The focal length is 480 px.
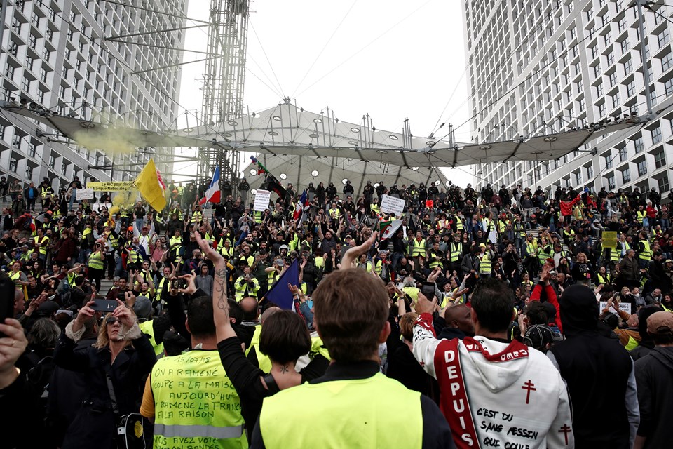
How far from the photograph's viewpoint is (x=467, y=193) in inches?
960

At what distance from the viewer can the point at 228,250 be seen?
1462 cm

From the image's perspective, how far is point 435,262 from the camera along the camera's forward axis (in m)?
15.0

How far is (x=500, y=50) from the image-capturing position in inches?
2704

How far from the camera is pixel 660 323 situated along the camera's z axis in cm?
334

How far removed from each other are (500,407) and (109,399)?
8.77 feet

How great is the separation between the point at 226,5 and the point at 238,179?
13.5 meters

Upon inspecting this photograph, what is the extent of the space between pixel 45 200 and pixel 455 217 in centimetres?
1693

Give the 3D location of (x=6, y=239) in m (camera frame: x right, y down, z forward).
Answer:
(-10.24, 0.47, 15.05)

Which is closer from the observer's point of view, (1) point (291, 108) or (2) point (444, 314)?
(2) point (444, 314)

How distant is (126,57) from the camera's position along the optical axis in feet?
178

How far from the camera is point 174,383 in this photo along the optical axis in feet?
9.01

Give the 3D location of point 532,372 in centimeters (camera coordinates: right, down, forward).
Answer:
(101, 77, 251)

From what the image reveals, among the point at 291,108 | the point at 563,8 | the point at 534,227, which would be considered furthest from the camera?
the point at 563,8

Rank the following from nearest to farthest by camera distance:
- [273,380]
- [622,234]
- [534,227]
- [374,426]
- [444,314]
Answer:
[374,426]
[273,380]
[444,314]
[622,234]
[534,227]

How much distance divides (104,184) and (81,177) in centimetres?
2714

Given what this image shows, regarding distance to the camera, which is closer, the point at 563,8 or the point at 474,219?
the point at 474,219

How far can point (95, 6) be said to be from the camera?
47312 millimetres

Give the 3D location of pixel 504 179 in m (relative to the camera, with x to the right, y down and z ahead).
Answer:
(23.80, -6.41, 68.69)

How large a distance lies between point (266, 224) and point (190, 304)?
1456 centimetres

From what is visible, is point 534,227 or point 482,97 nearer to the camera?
point 534,227

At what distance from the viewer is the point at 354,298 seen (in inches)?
67.4

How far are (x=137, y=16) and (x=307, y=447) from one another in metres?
64.0
